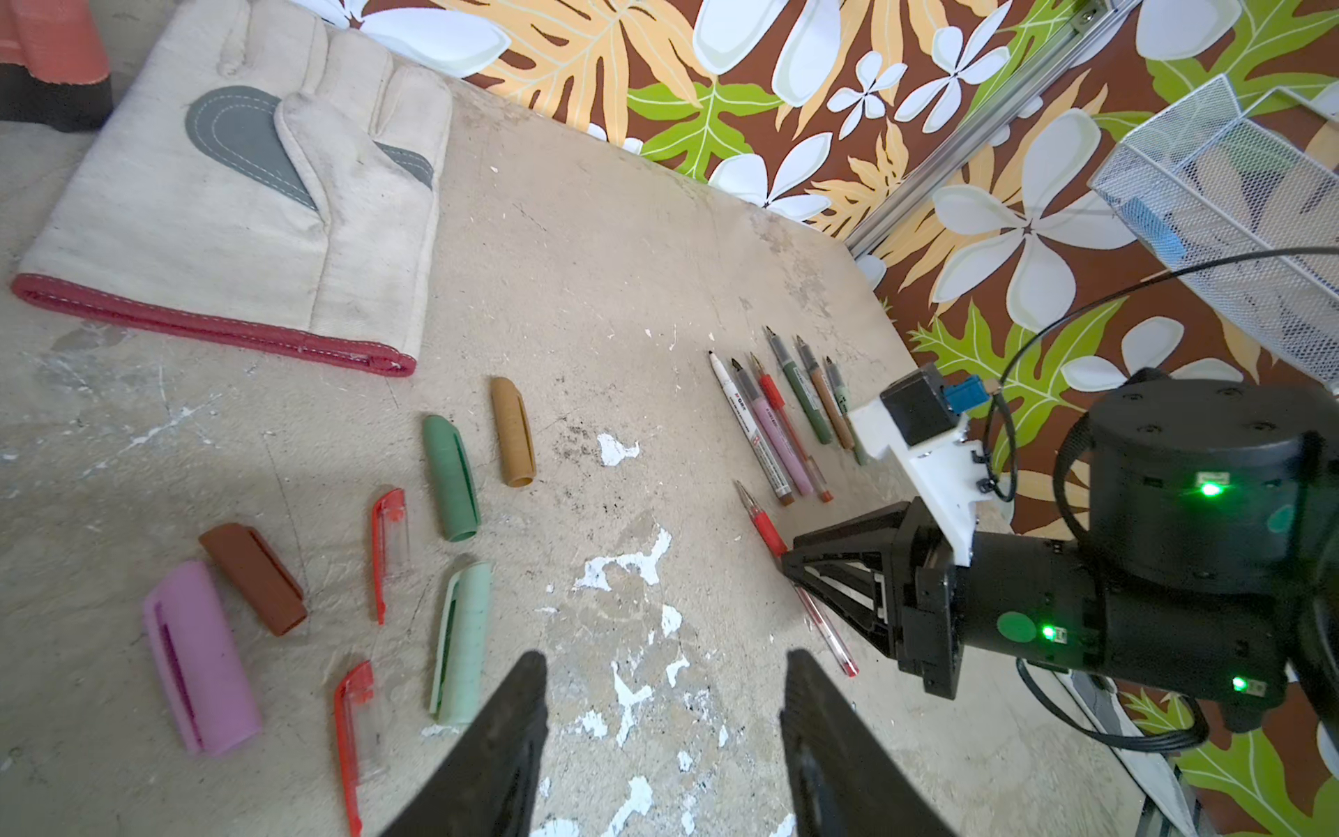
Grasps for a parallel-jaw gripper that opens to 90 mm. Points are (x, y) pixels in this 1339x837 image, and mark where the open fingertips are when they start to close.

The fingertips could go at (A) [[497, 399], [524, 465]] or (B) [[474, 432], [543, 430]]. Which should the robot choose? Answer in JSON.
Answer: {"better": "B", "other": "too_narrow"}

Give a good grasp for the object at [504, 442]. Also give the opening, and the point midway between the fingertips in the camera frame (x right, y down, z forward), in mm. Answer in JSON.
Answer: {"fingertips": [[474, 434], [545, 433]], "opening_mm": 39, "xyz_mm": [-84, 10, 253]}

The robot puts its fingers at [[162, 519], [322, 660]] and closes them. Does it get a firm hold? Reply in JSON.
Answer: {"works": true}

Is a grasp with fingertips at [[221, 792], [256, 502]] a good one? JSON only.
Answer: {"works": true}

